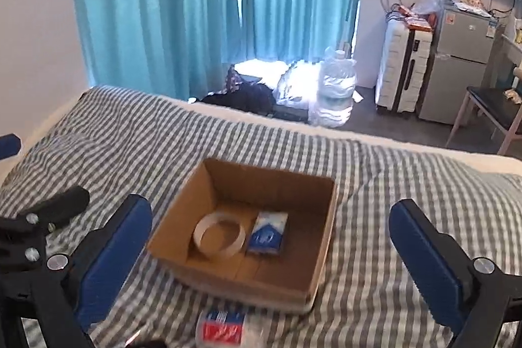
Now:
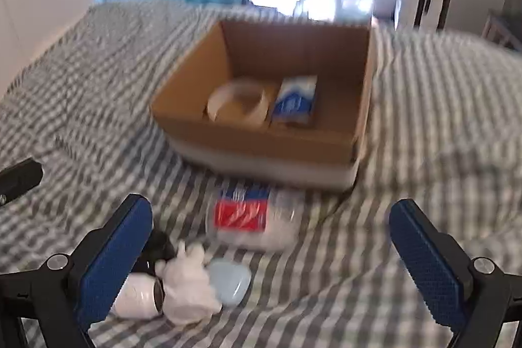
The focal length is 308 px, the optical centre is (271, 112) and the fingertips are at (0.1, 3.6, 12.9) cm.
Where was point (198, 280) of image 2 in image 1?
out of view
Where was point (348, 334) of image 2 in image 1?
out of view
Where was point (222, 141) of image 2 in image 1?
[206, 278]
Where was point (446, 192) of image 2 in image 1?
[383, 320]
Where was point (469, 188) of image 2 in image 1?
[402, 319]
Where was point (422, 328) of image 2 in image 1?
out of view
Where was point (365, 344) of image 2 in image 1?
out of view
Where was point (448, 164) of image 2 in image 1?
[388, 298]
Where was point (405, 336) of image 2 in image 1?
out of view
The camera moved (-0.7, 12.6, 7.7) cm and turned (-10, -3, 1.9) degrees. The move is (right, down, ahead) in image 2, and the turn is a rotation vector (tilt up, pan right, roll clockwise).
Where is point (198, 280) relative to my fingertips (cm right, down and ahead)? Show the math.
Match in image 1: out of view, so can't triangulate
Depth ≈ 23.6 cm
Right of the camera ≈ -6.4 cm
Down from the camera ≈ 14.7 cm
From the fingertips = (right, down, depth) - fingertips = (-6.4, 14.7, 23.6) - (0.1, 3.6, 12.9) = (-6.5, 11.1, 10.7) cm
Between the fingers? no
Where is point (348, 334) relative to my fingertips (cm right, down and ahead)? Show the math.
Match in image 1: out of view, so can't triangulate
Depth ≈ 17.2 cm
Right of the camera ≈ 5.5 cm
Down from the camera ≈ 15.9 cm
From the fingertips = (right, down, depth) - fingertips = (5.5, 15.9, 17.2) - (0.1, 3.6, 12.9) = (5.4, 12.3, 4.3) cm
Between the fingers? no
